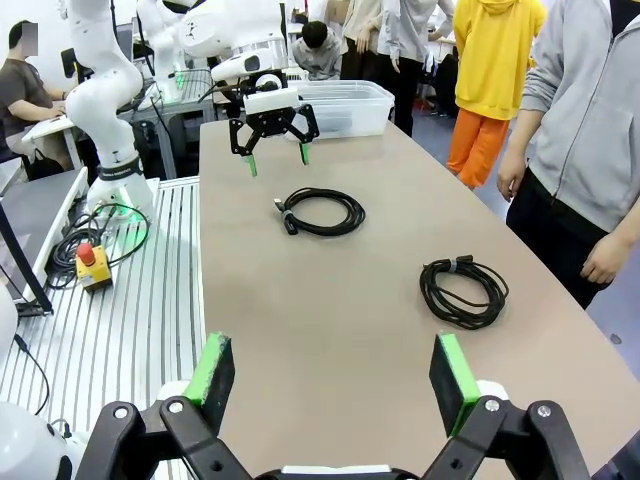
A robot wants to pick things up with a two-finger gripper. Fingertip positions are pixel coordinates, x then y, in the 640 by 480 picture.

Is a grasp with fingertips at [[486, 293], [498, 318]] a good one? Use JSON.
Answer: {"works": false, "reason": "finger_hits_object"}

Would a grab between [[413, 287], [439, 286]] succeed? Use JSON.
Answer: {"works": true}

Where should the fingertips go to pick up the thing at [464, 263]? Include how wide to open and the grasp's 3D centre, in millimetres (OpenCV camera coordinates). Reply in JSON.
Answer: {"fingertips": [[477, 299], [506, 311]], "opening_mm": 51, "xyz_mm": [262, 89, 513]}

